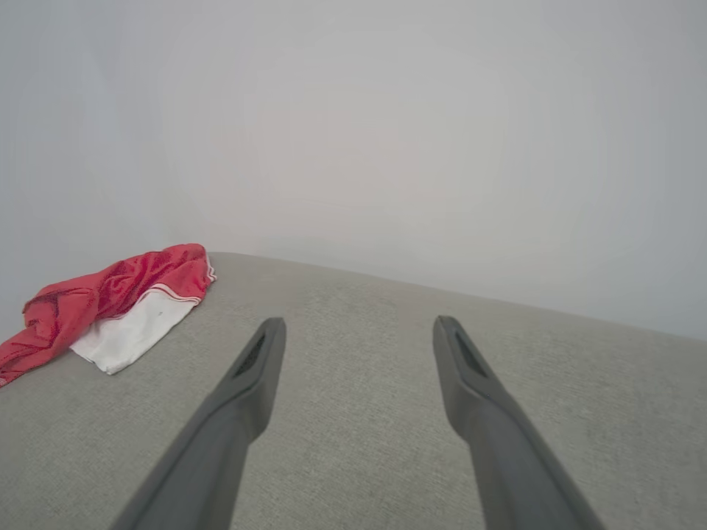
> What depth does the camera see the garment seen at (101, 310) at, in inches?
The camera is 16.7 in from the garment seen at (101, 310).
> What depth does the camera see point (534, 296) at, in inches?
The camera is 21.6 in from point (534, 296).
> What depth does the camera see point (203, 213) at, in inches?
The camera is 33.1 in from point (203, 213).
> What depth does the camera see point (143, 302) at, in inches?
The camera is 16.6 in from point (143, 302).
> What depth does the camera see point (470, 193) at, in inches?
The camera is 20.9 in from point (470, 193).
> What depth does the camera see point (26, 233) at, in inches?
The camera is 30.4 in from point (26, 233).
